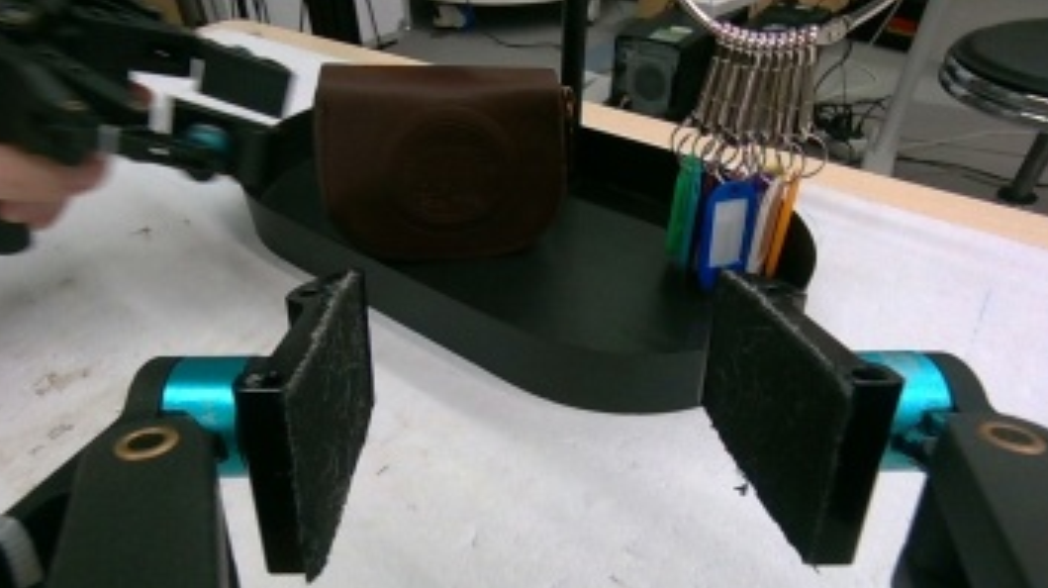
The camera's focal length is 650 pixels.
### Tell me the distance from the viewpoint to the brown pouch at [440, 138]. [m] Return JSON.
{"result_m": 0.267}

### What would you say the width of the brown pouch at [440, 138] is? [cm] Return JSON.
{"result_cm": 10.5}

